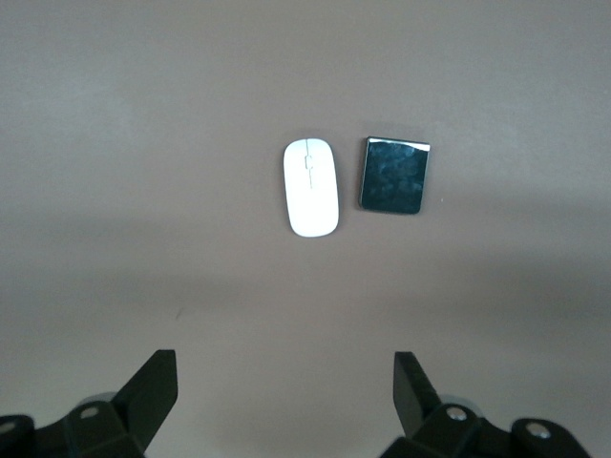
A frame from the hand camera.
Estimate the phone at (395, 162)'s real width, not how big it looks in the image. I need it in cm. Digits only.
7
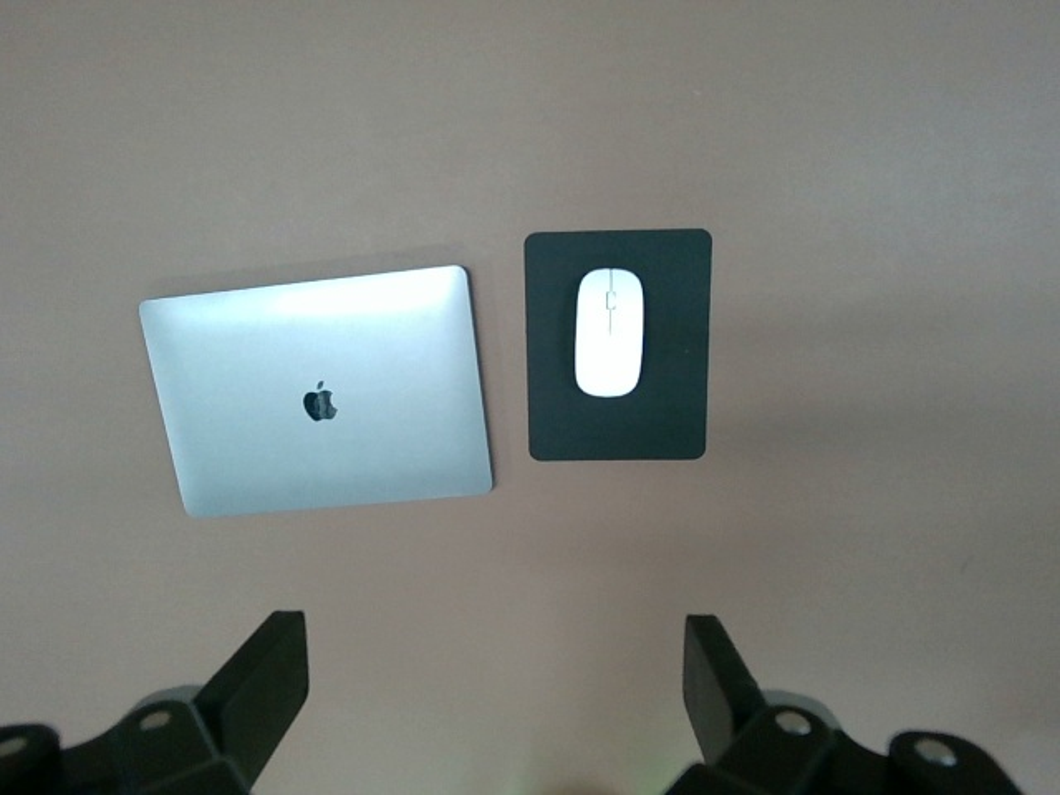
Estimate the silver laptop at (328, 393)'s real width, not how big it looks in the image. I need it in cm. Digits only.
21
